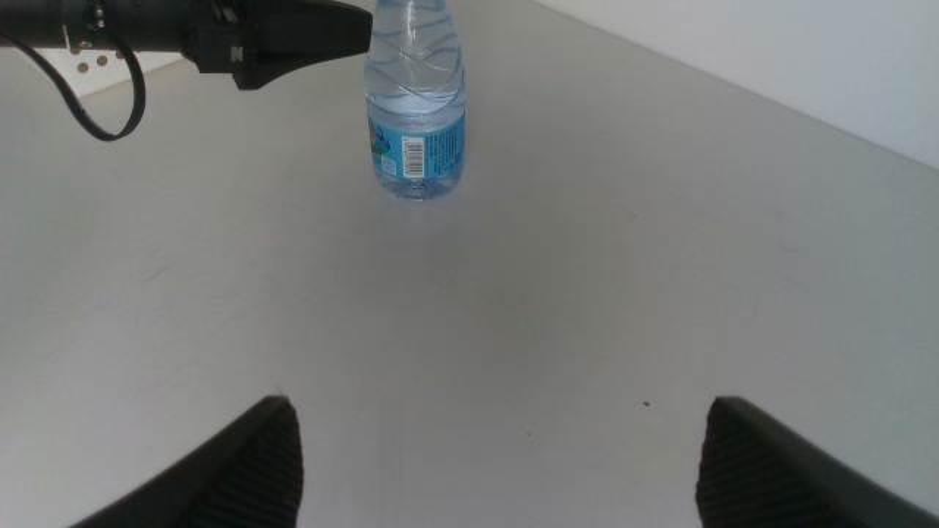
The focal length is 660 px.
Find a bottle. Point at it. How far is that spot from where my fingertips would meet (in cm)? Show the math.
Where the fingertips would meet: pixel (500, 446), depth ≈ 11.9 cm
Bottle: pixel (415, 85), depth ≈ 40.3 cm
Ahead = object depth − fingertip depth = 40.3 − 11.9 = 28.4 cm
Right of the fingertips ≈ -3.4 cm
Down from the fingertips ≈ -14.3 cm
Total distance = √(ahead² + right² + down²) = √(28.4² + (-3.4)² + (-14.3)²) = 32.0 cm
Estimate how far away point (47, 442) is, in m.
0.328
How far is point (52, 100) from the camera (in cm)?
53.9
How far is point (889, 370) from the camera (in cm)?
37.9
